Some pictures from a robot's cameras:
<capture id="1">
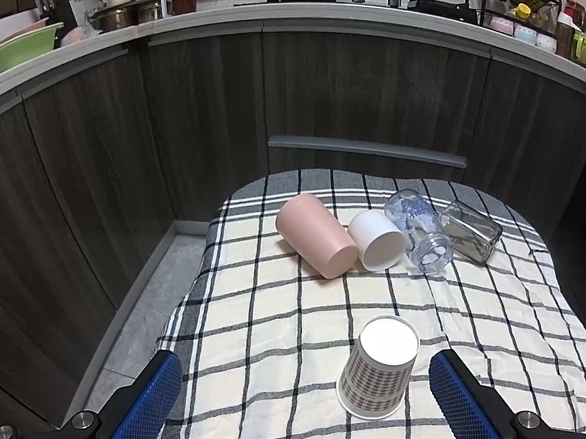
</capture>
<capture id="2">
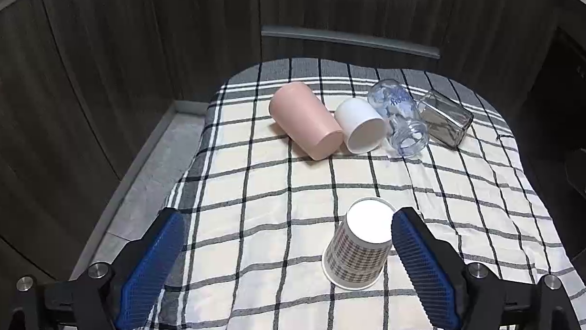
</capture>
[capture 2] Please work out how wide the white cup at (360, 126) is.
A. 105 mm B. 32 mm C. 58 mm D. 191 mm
C. 58 mm
